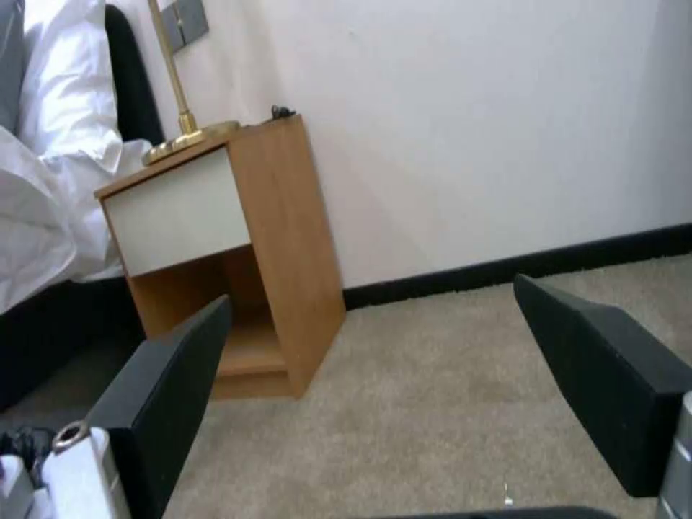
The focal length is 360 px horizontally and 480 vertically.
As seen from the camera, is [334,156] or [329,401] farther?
[334,156]

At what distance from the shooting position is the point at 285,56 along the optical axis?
0.910m

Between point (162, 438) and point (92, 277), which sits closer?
point (162, 438)

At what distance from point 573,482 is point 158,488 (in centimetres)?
50.2

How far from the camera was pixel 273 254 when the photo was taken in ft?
2.422

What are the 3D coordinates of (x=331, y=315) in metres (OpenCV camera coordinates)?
(-0.034, 0.118, 0.929)

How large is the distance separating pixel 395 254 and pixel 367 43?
0.396 m

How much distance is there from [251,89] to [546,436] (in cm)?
88.5

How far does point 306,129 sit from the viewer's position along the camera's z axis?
3.086ft

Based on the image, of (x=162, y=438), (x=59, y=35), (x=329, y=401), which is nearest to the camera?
(x=162, y=438)

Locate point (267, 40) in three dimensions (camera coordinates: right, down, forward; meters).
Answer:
(-0.201, -0.416, 0.915)

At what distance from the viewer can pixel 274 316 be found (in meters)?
0.720

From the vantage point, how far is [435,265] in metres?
0.919

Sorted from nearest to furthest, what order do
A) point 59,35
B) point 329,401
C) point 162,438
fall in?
point 162,438 → point 329,401 → point 59,35

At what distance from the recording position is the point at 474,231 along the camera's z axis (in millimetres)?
864

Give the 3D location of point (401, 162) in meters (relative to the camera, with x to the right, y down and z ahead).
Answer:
(0.138, -0.172, 0.881)

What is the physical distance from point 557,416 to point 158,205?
30.60 inches

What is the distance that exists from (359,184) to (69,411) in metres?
0.802

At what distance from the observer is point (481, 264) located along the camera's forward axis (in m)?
0.876

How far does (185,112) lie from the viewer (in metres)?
0.822

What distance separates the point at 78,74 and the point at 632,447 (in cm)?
121.1

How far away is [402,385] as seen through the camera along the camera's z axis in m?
0.685

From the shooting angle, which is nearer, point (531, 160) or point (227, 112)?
point (531, 160)
